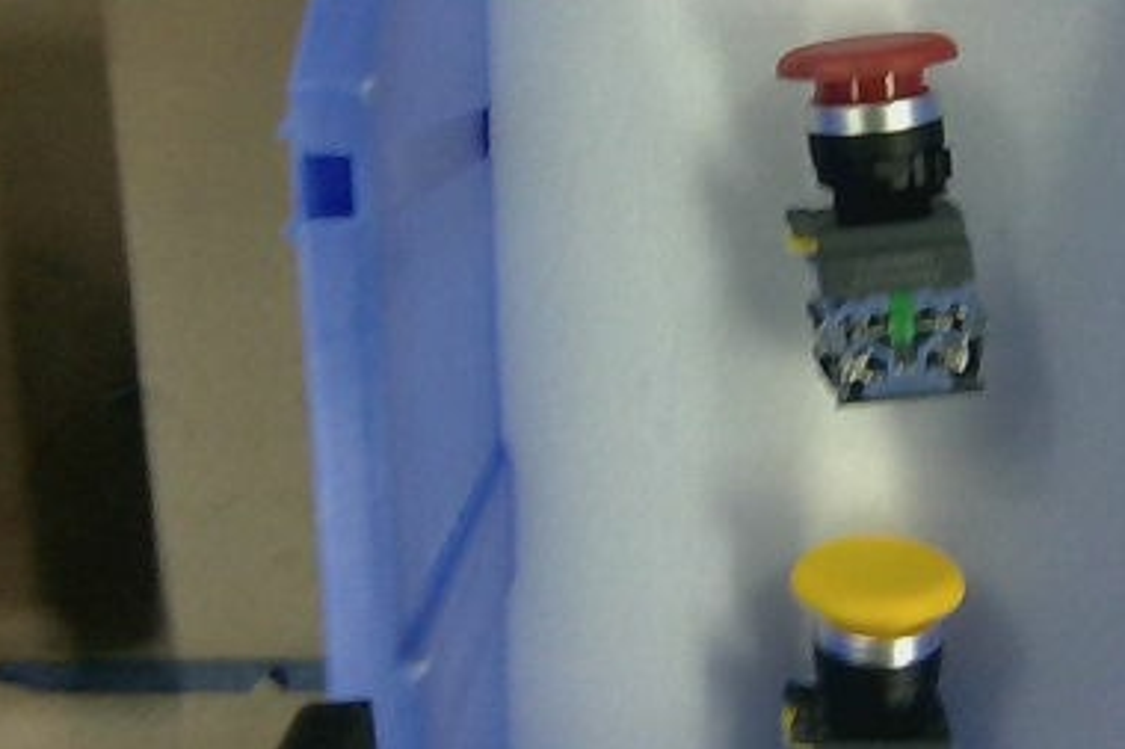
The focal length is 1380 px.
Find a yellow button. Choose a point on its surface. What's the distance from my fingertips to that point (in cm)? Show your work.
Where the fingertips would meet: at (788, 729), depth ≈ 16.0 cm
Yellow button: at (880, 587), depth ≈ 31.3 cm
Ahead = object depth − fingertip depth = 31.3 − 16.0 = 15.3 cm
Right of the fingertips ≈ 3.2 cm
Down from the fingertips ≈ 2.3 cm
Straight-line distance = √(ahead² + right² + down²) = √(15.3² + 3.2² + 2.3²) = 15.8 cm
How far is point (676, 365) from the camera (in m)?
0.328
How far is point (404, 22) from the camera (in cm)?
23.6
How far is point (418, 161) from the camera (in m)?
0.246
